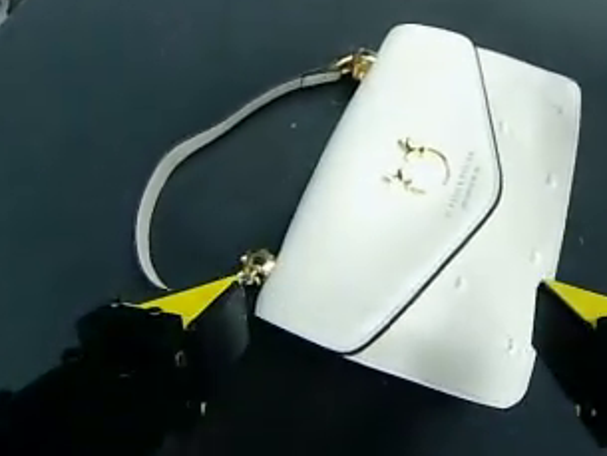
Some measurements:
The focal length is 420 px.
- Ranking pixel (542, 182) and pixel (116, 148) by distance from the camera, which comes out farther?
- pixel (116, 148)
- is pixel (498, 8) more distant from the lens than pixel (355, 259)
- yep
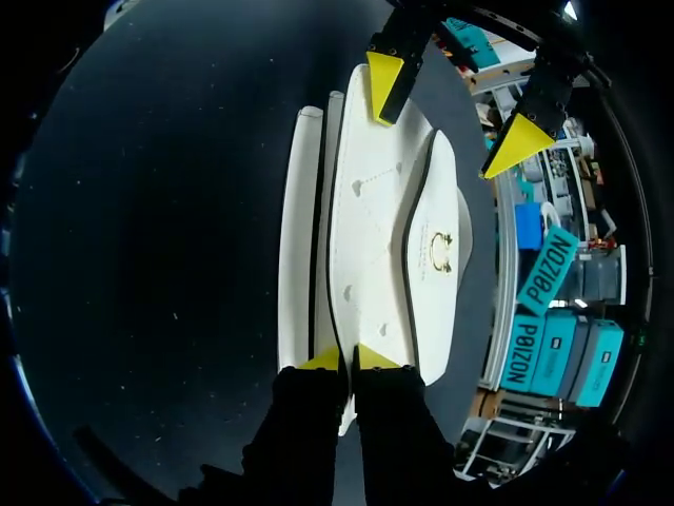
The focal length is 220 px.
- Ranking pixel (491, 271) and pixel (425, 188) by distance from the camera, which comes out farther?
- pixel (491, 271)
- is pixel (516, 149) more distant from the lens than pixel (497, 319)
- nope
